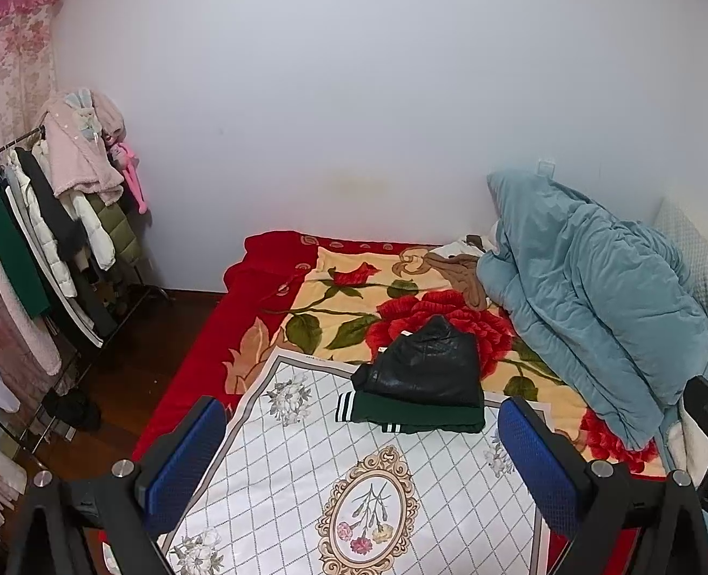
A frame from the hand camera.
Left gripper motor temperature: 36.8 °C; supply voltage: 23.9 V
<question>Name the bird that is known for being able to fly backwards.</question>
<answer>The hummingbird</answer>
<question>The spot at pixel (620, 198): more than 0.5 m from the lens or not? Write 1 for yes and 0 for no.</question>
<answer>1</answer>
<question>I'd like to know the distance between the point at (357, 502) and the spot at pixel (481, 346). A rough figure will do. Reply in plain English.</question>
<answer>That's roughly 0.7 m.</answer>
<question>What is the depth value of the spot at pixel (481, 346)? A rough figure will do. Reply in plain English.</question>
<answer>It's roughly 1.1 m from the lens.</answer>
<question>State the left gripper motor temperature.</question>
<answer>36.8 °C</answer>
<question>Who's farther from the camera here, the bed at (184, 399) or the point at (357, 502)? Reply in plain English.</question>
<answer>the bed</answer>
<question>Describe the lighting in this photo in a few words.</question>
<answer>Fairly even, slightly dim indoor light</answer>
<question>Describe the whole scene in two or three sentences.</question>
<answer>A bed with a red and yellow floral blanket stands against a plain pale wall, with a bunched-up blue comforter on the right and dark folded clothes on a white patterned cloth in the middle. A rack full of clothes stands on the left over a dark floor. Two dark gripper arms with blue pads reach in from the bottom corners.</answer>
